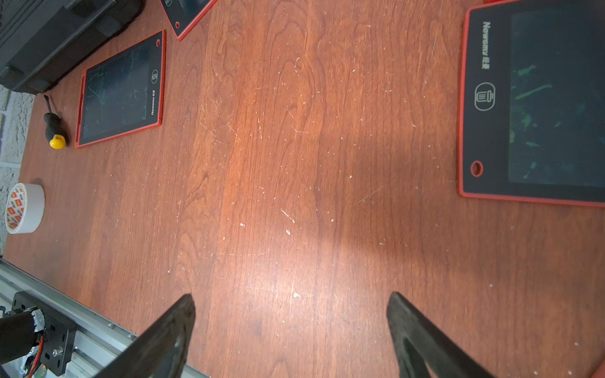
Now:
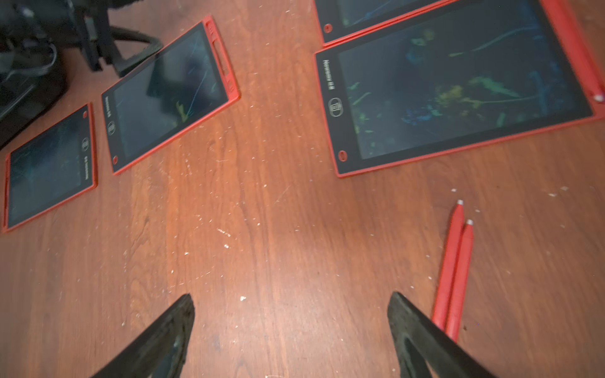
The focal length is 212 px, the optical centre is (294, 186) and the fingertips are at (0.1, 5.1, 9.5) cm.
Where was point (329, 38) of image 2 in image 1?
out of view
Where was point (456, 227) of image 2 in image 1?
out of view
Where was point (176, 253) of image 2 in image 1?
[231, 221]
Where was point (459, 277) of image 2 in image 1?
out of view
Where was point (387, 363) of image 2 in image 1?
out of view
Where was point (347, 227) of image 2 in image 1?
[455, 263]
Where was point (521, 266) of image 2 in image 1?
out of view
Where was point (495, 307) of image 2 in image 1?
out of view
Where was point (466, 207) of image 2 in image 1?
out of view
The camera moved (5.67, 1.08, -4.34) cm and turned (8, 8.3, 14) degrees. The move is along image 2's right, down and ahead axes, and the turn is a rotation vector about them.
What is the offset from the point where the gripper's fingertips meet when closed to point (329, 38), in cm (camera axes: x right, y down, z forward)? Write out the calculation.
In image 1: out of view, so can't triangulate
Depth by eye: about 25.1 cm
Right of the camera: about 4.1 cm
Down from the camera: about -16.4 cm
From the fingertips = (right, down, depth) - fingertips = (4.1, -16.4, 25.1) - (0.1, 5.1, 9.5) = (4.0, -21.5, 15.6) cm
Between the fingers? no
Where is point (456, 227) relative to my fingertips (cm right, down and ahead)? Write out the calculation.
In image 1: out of view, so can't triangulate
Depth by eye: about 18.4 cm
Right of the camera: about 14.1 cm
Down from the camera: about 3.3 cm
From the fingertips = (right, down, depth) - fingertips = (14.1, 3.3, 18.4) - (0.1, 5.1, 9.5) = (14.0, -1.8, 8.9) cm
Between the fingers? no
